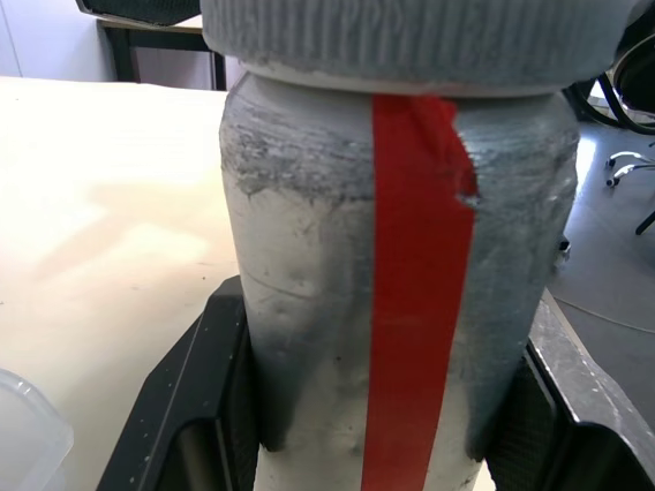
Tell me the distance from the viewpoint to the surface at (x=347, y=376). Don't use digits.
fifty-nine millimetres

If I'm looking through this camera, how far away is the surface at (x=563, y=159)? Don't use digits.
fifty-seven millimetres

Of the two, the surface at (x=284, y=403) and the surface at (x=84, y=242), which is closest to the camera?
the surface at (x=284, y=403)

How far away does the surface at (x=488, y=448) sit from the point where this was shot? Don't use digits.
seventy-three millimetres

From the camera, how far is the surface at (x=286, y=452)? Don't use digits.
seventy-one millimetres

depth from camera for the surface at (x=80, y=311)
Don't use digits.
two hundred seventeen millimetres

